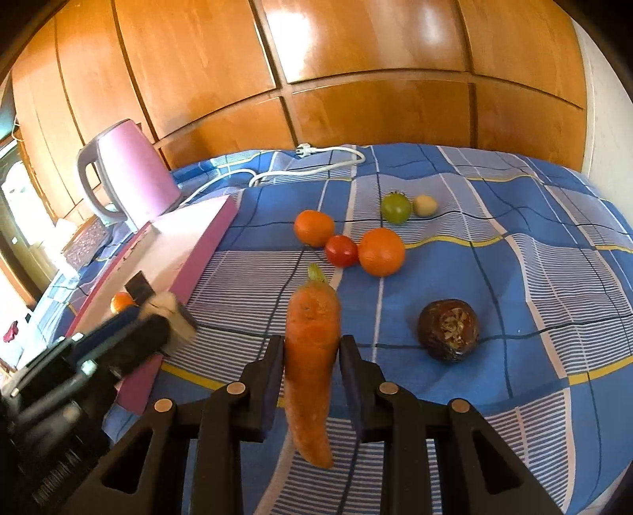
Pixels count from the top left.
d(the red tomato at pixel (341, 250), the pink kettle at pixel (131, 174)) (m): 0.436
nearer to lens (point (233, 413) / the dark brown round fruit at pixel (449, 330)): point (233, 413)
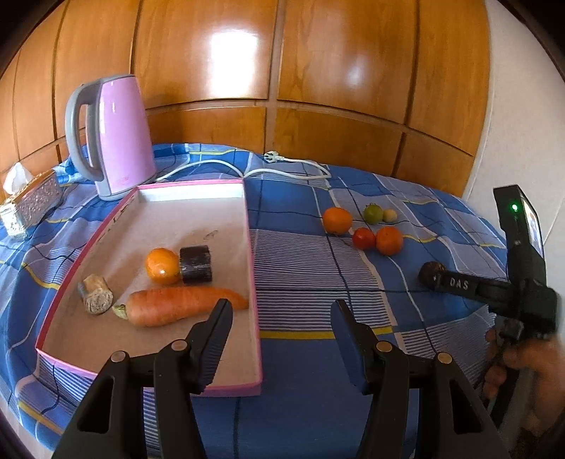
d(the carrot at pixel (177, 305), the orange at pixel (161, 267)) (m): 0.045
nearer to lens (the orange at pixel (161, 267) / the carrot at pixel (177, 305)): carrot
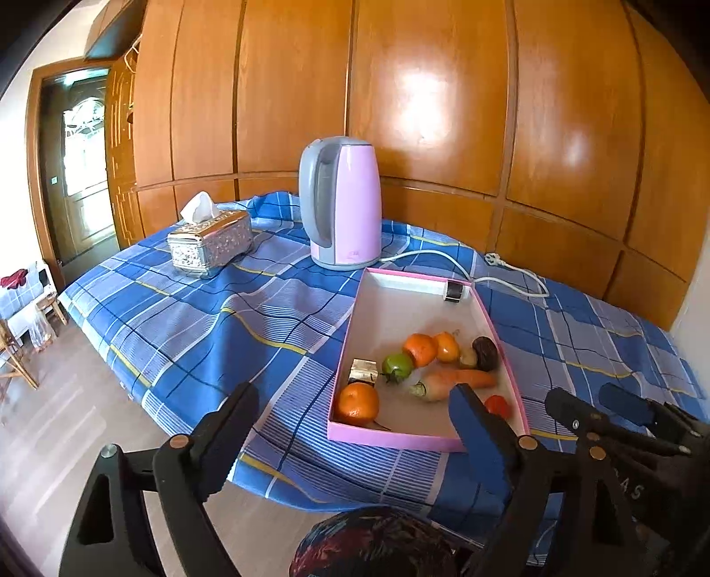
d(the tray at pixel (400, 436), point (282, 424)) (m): 0.111
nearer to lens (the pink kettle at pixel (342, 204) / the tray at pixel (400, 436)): tray
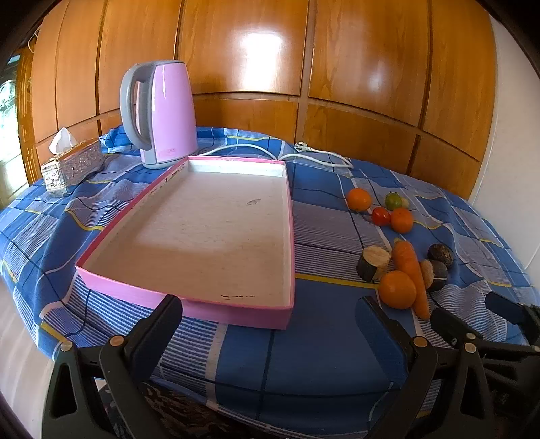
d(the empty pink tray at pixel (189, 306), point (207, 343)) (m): 0.031
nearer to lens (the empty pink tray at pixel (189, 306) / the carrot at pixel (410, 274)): empty pink tray
